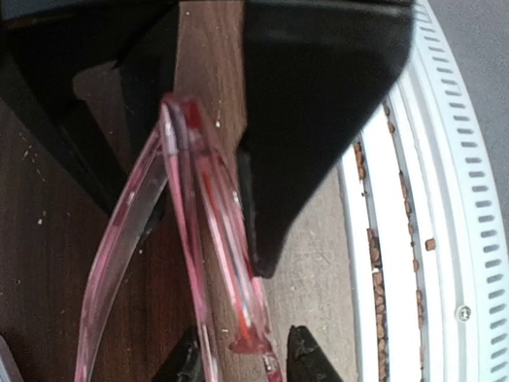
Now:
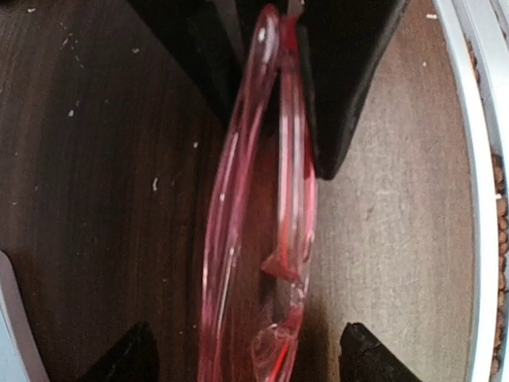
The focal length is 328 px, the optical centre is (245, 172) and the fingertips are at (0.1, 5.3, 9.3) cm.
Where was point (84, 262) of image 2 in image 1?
[66, 340]
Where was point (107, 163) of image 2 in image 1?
[75, 265]
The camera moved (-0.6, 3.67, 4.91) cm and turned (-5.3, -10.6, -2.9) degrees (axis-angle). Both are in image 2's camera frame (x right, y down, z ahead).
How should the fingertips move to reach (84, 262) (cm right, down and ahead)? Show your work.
Match in image 1: (66, 340)
Lens distortion: too large to triangulate
Depth by eye ~ 12.7 cm
Right of the camera ~ -7.0 cm
Down from the camera ~ 3.9 cm
From the fingertips = (right, down, depth) - fingertips = (-7.0, 3.9, 12.7) - (0.1, 5.3, 9.3) = (-7.1, -1.4, 3.4) cm
Between the fingers? no
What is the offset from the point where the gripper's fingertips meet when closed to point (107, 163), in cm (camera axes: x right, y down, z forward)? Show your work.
Match in image 1: (75, 265)
Lens distortion: too large to triangulate
Depth by eye ~ 13.7 cm
Right of the camera ~ -6.1 cm
Down from the camera ~ -0.4 cm
From the fingertips = (right, down, depth) - fingertips = (-6.1, -0.4, 13.7) - (0.1, 5.3, 9.3) = (-6.2, -5.7, 4.4) cm
Between the fingers? no
